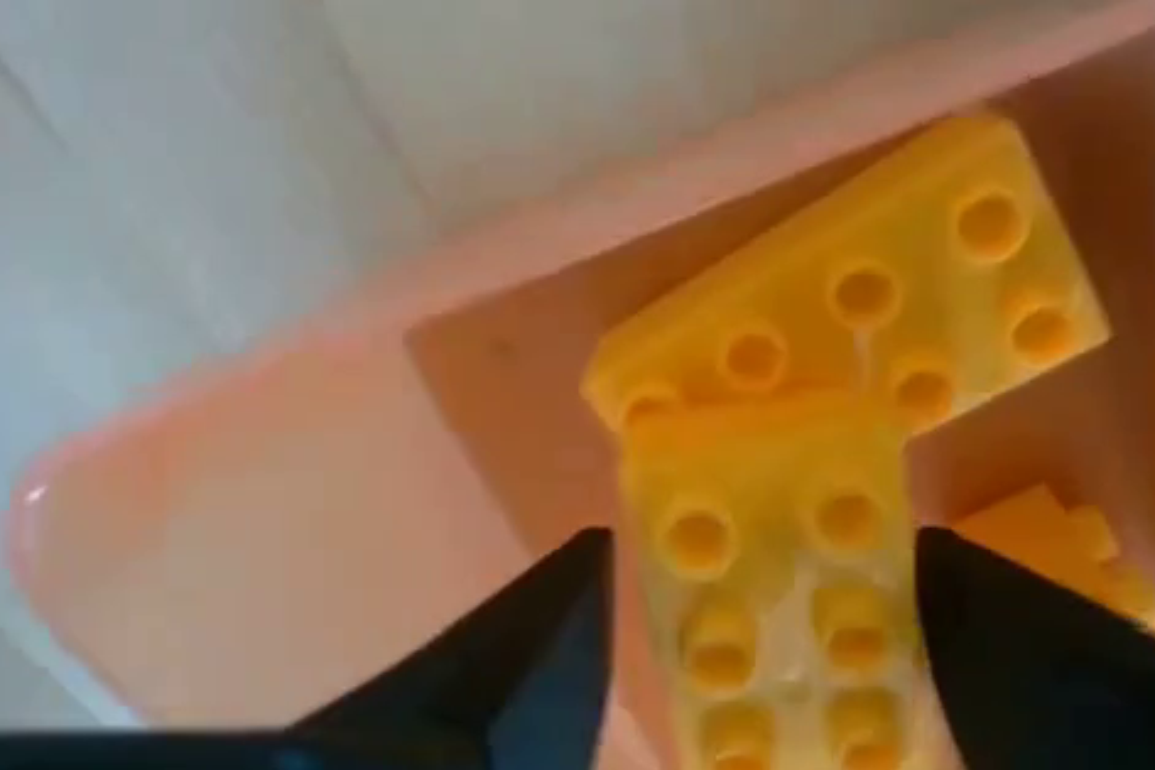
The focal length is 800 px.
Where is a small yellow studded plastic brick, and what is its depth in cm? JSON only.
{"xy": [1060, 543], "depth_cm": 13.8}
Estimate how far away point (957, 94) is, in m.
0.117
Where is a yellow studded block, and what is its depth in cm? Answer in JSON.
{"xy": [908, 295], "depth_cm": 10.4}
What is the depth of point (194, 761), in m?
0.036
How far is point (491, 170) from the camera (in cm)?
12.6
